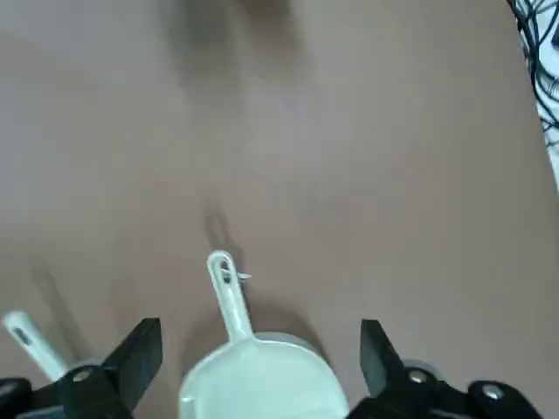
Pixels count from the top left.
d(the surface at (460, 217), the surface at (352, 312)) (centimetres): 21.3
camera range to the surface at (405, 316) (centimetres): 50.6
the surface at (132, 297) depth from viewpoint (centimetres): 50.9
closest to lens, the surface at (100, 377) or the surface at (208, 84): surface at (100, 377)
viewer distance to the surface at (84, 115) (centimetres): 50.0
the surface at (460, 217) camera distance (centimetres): 50.0
